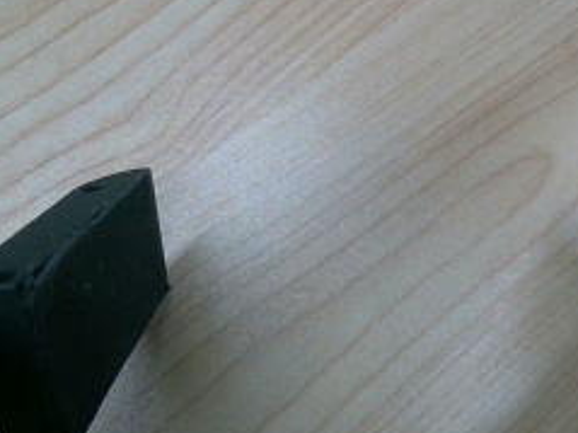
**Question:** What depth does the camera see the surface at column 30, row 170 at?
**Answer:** about 0.115 meters

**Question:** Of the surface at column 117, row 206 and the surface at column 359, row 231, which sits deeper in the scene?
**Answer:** the surface at column 359, row 231

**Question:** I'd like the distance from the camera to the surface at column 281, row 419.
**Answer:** about 0.091 meters

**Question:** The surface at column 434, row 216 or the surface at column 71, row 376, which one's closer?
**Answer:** the surface at column 71, row 376

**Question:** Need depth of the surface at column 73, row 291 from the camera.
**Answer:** about 0.064 meters

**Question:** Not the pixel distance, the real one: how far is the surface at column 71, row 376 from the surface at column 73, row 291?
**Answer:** about 0.010 meters

